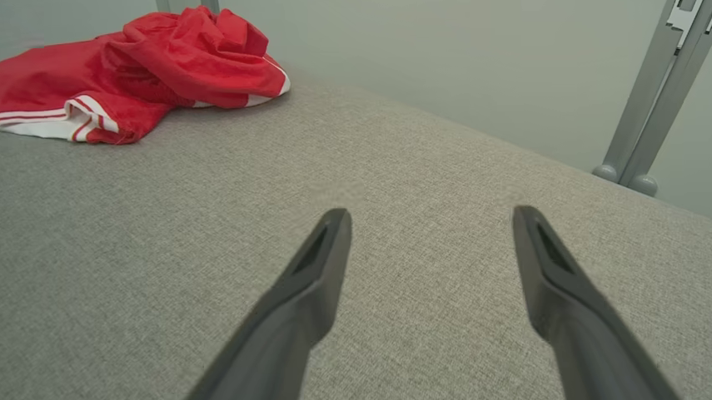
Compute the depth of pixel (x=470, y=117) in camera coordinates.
70.7 centimeters
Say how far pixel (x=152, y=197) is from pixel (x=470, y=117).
55.1 centimeters
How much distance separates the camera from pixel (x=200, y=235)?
26.8 centimeters
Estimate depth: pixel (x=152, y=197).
29.9 centimeters
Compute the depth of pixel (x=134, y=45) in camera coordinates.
36.3 centimeters
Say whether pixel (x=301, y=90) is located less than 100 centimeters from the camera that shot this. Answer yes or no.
yes
